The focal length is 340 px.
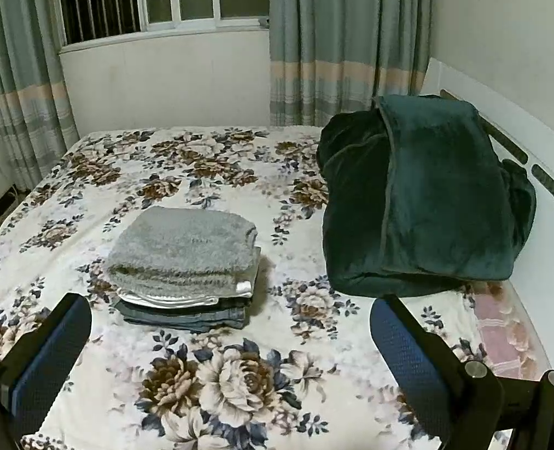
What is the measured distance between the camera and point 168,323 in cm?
77.5

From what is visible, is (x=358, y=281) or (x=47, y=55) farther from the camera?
(x=47, y=55)

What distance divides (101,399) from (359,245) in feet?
2.419

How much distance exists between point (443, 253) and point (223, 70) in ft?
4.935

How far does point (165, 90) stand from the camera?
179.3 cm

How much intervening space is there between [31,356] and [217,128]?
1704mm

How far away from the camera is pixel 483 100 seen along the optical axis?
3.763ft

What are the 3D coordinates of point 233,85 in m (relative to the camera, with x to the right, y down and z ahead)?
(-0.232, -0.786, 1.768)

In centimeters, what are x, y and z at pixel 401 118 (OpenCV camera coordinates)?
(41.1, -33.0, 99.6)

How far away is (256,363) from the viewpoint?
2.427ft

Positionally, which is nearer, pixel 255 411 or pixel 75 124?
pixel 255 411

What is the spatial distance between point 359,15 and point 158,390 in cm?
180.3

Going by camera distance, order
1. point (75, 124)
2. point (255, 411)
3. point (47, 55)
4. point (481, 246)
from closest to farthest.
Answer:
point (255, 411) < point (481, 246) < point (47, 55) < point (75, 124)

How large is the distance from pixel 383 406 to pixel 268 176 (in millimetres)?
947

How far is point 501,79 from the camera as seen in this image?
3.338ft

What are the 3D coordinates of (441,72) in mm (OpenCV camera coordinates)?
(873, -745, 1451)

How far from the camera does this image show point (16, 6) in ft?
4.015

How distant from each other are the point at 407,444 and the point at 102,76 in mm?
2254

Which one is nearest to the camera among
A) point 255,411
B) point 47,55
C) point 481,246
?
point 255,411

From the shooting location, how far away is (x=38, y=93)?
158.8 centimetres

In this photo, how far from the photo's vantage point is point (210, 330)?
799 mm

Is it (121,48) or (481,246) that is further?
(121,48)

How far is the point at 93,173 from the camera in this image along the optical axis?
4.411 feet
